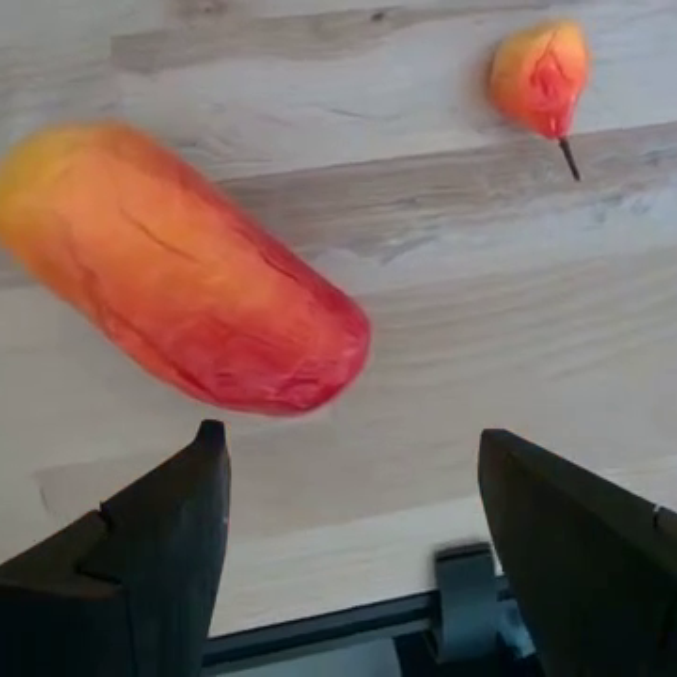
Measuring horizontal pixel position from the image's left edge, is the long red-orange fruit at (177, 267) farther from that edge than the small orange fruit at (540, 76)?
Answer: no
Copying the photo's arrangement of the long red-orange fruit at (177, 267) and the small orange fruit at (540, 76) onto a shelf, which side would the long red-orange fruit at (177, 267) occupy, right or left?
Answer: left
